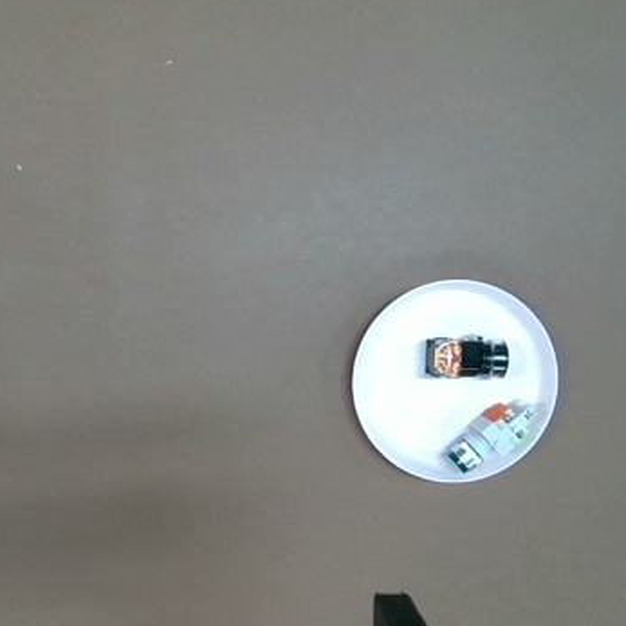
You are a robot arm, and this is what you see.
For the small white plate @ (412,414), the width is eighteen centimetres.
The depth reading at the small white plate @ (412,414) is sixty-five centimetres.
